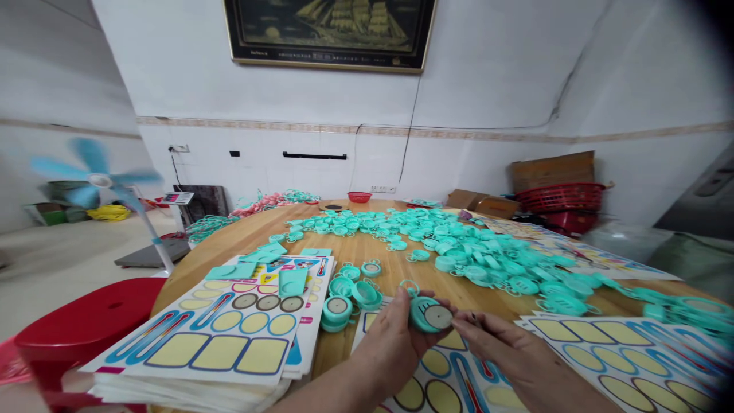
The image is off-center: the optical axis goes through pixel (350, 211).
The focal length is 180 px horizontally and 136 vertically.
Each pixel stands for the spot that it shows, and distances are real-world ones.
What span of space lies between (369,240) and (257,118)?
5.185 ft

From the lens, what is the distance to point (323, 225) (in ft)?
2.20

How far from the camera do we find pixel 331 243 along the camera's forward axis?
574 millimetres

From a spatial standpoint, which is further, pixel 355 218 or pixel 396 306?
pixel 355 218

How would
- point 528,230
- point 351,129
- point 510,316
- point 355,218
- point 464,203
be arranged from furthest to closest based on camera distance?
point 464,203 → point 351,129 → point 528,230 → point 355,218 → point 510,316

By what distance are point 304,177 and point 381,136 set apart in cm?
81.0

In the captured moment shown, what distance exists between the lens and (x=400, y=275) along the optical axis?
1.420 ft

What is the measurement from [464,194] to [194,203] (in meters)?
2.59

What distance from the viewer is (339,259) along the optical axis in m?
0.49

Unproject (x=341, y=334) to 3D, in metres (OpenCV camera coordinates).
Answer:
(-0.013, 0.248, 0.273)

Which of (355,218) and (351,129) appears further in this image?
(351,129)

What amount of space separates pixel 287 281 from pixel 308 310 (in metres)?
0.09

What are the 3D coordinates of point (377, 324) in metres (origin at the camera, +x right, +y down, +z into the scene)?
(0.031, 0.170, 0.203)

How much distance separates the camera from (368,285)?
34.4 centimetres

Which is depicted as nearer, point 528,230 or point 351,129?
point 528,230

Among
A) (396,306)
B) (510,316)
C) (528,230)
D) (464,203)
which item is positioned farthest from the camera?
(464,203)

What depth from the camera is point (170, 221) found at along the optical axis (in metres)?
1.88

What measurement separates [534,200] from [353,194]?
63.02 inches

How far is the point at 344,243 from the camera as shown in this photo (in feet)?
1.90

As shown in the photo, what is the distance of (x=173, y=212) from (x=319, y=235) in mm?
2010

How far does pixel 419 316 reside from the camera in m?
0.22

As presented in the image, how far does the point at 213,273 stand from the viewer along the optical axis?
359mm

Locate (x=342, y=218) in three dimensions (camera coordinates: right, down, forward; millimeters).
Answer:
(-32, 38, 738)
